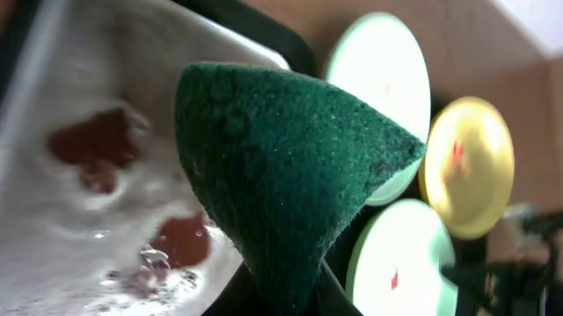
I need the actual distance from the green sponge at <290, 158> to the grey metal tray at <89, 219>, not the on-screen one.
Answer:
0.160 metres
quick q: the surface at <45, 24> farther from cam than the surface at <391, 48>? Reply YES or NO.
Answer:
NO
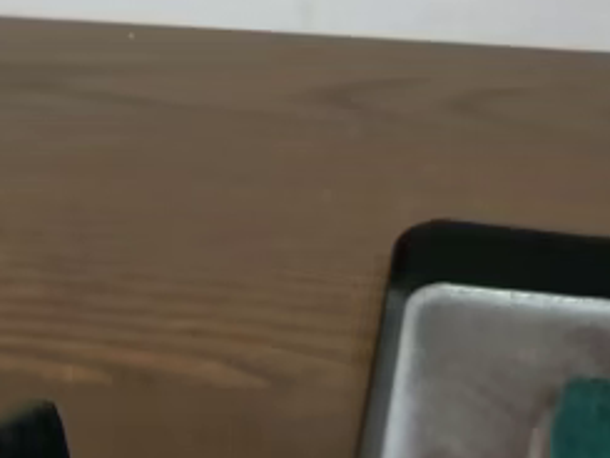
I need the actual distance from the surface at <339, 240> to the surface at <190, 53>, not the on-screen one.
Answer:
0.248 metres
quick q: the surface at <394, 309> farther from cam than the surface at <347, 31>? Reply YES or NO.
Answer:
NO
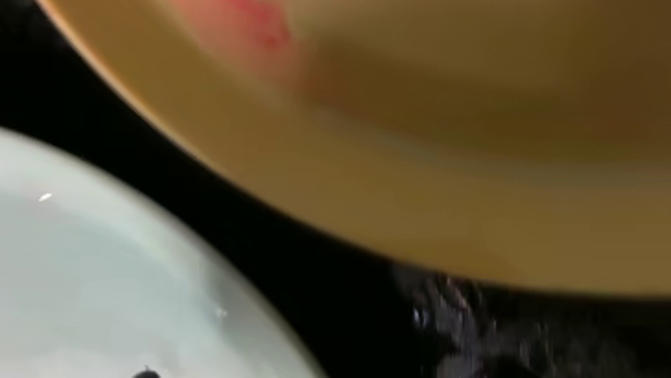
I need the actual distance from the surface at <509, 290> to the yellow plate at <559, 15>, not the on-screen one.
Answer:
0.049 metres
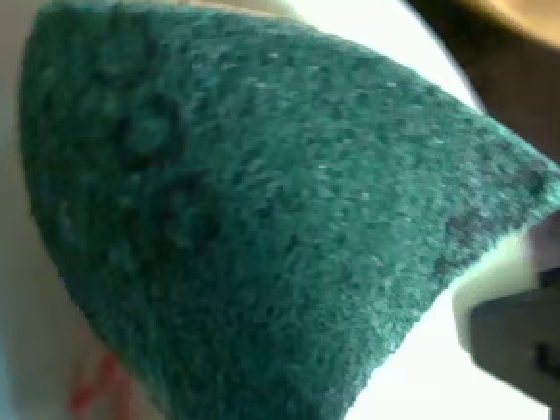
I need the actual distance from the green sponge at <253, 207> to the surface at <60, 135>, not the on-screen one.
Answer:
0.027 metres
